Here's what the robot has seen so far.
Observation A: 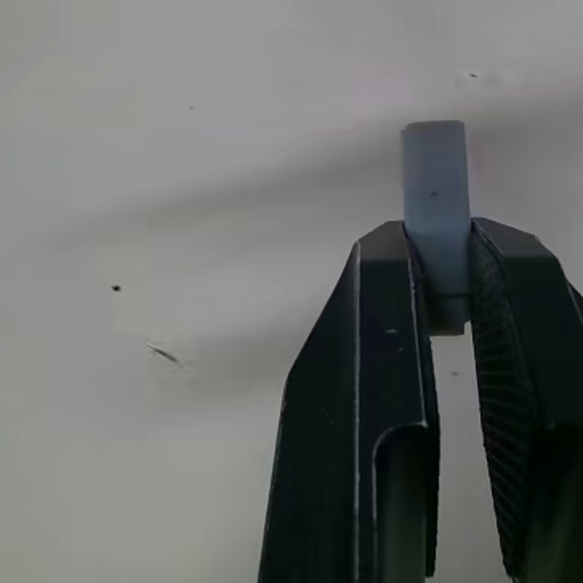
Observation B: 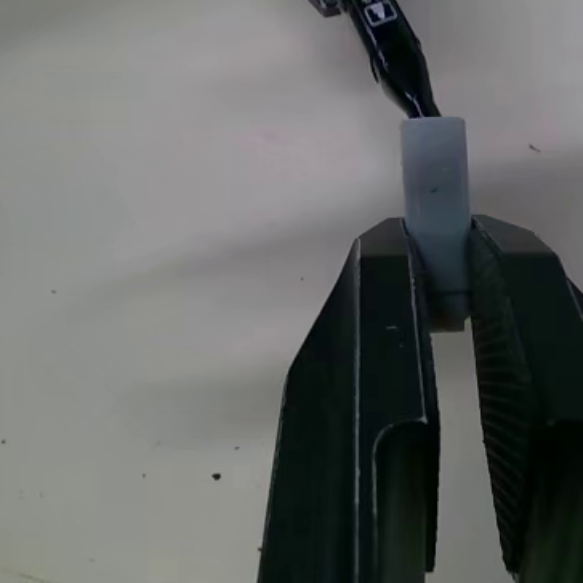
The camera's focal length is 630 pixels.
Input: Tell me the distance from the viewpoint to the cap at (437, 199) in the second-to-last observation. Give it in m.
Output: 0.093
